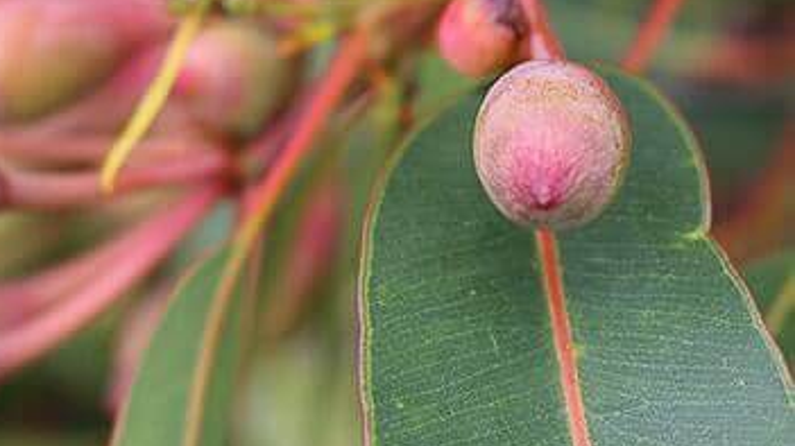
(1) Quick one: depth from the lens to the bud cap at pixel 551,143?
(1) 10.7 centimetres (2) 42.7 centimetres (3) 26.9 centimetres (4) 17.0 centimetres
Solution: (4) 17.0 centimetres
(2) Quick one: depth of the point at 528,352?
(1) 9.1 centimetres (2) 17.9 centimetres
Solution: (2) 17.9 centimetres
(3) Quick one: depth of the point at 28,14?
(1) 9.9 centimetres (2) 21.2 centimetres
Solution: (2) 21.2 centimetres
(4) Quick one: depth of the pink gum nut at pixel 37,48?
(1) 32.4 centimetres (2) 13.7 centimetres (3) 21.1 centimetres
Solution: (3) 21.1 centimetres
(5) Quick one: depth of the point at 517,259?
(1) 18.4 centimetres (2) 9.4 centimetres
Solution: (1) 18.4 centimetres
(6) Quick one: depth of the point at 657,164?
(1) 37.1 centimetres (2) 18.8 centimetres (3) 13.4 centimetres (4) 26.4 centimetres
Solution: (2) 18.8 centimetres
